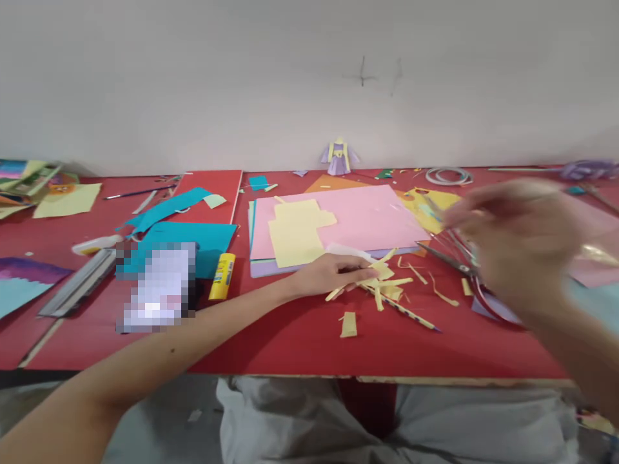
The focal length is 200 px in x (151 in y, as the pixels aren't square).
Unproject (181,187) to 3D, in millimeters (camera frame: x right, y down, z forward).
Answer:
(-316, -146, 493)

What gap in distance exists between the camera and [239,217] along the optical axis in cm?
43.5

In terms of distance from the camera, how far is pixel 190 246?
34.3 centimetres

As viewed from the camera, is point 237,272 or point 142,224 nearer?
point 237,272

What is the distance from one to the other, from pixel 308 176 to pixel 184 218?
1.062 feet

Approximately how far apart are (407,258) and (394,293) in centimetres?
8.8

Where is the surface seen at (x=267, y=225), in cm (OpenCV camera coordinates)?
(-8.5, -1.9, 41.0)

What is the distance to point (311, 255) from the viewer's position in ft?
1.162

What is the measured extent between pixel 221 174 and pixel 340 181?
1.046 feet

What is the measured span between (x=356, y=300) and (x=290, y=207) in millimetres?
271

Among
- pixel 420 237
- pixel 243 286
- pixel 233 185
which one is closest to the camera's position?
pixel 243 286

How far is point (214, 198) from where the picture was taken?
0.463 meters

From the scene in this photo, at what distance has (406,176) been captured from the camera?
523mm

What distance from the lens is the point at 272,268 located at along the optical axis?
34.2 centimetres

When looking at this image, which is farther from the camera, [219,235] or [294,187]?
[294,187]

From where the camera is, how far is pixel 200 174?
54.1 cm

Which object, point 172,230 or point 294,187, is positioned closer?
point 172,230

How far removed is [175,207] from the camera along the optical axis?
1.443 feet

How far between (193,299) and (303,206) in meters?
0.298

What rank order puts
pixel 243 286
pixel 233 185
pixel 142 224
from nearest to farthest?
pixel 243 286, pixel 142 224, pixel 233 185

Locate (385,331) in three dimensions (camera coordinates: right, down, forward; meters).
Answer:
(0.101, 0.175, 0.273)

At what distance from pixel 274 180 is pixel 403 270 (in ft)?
1.334

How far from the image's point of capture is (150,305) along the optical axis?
27.6 centimetres
